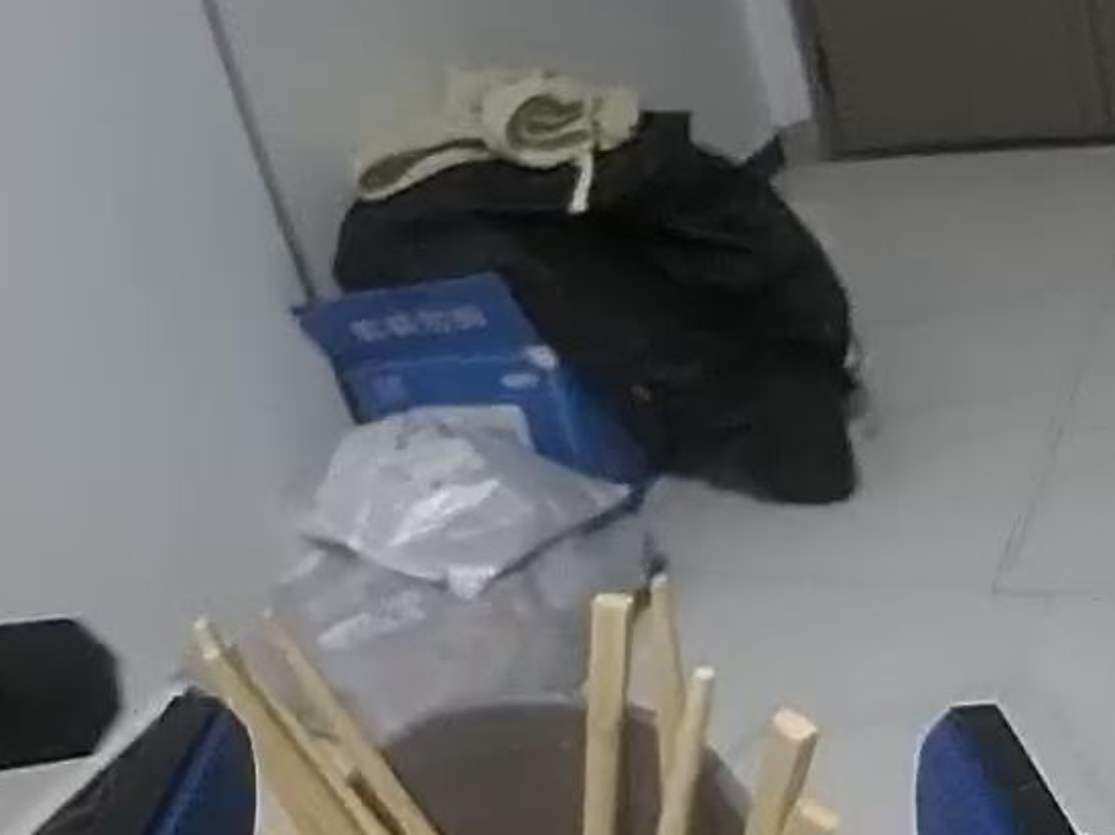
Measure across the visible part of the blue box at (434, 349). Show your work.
Actual size: about 34.9 cm
Edges: (300, 318), (596, 388)
Size in pixels = sqrt((596 - 300)^2 + (388 - 318)^2) = 304 px
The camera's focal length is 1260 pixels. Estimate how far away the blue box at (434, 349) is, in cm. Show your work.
Distance from the camera = focal length * actual size / size in pixels = 1260 * 34.9 / 304 = 144.7 cm
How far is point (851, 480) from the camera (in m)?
1.416
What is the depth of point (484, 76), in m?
1.574
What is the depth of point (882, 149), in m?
2.593
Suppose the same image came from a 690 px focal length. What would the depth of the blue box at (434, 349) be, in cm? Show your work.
Distance from the camera = focal length * actual size / size in pixels = 690 * 34.9 / 304 = 79.2 cm
